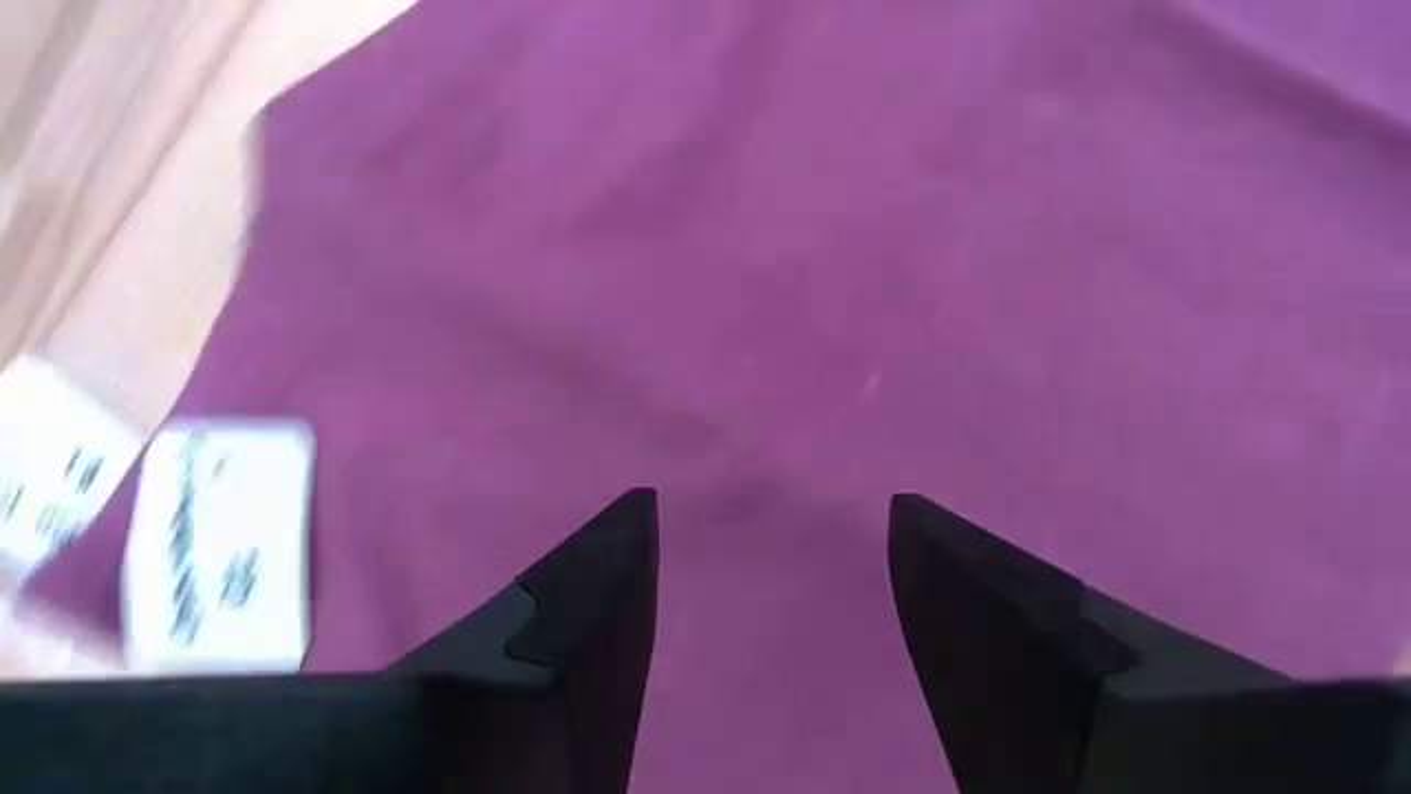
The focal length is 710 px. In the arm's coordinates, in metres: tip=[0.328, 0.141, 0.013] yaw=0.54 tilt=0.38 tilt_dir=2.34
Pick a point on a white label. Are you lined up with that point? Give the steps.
White label: at (217, 548)
Spot straight below the gripper: (779, 498)
Error right in the image ≈ -0.115 m
Error up in the image ≈ -0.011 m
Image right, in the arm's axes = (cos(yaw), sin(yaw)) = (cos(0.54), sin(0.54)) = (0.858, 0.514)
Image up, in the arm's axes = (-sin(yaw), cos(yaw)) = (-0.514, 0.858)
Move = error right * image right + error up * image up = -0.115 * (0.858, 0.514) + (-0.011) * (-0.514, 0.858) = (-0.093, -0.069) m
Goal = tip + move = (0.328, 0.141) + (-0.093, -0.069) = (0.235, 0.072) m
Length of the move = sqrt((-0.093)^2 + (-0.069)^2) = 0.116 m
Lined up (within 0.02 m)? 0.116 >= 0.02, so no
